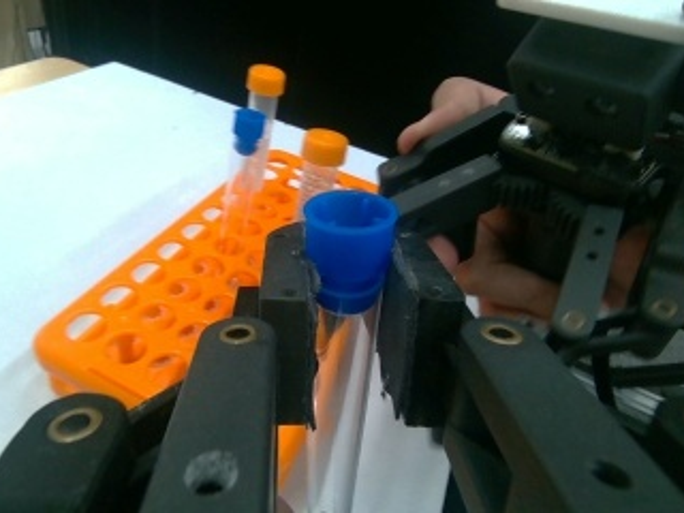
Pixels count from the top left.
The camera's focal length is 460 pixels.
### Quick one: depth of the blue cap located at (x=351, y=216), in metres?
I'd estimate 0.100 m.

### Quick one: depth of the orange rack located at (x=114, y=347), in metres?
I'd estimate 0.207 m.

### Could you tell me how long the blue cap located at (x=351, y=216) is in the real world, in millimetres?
Roughly 26 mm.

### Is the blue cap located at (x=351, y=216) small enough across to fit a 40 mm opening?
yes

